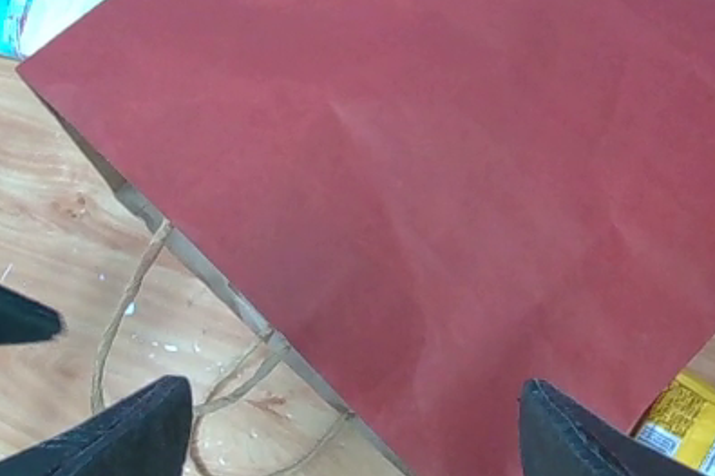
Question: In this picture, the red paper bag near (x=473, y=142) is left of the gripper or right?
Answer: right

Question: From the wrist camera, does the yellow packet near (x=695, y=422) show up left or right of the gripper?
Answer: right

Question: In the direction the gripper is pointing, how far off is the yellow packet near (x=695, y=422)? I need it in centimeters. No need to be exact.
Answer: roughly 12 cm

Question: Checking: how far is the red paper bag near (x=473, y=142) from my camera right now? I need it in centimeters. No need to be exact.
Answer: roughly 29 cm

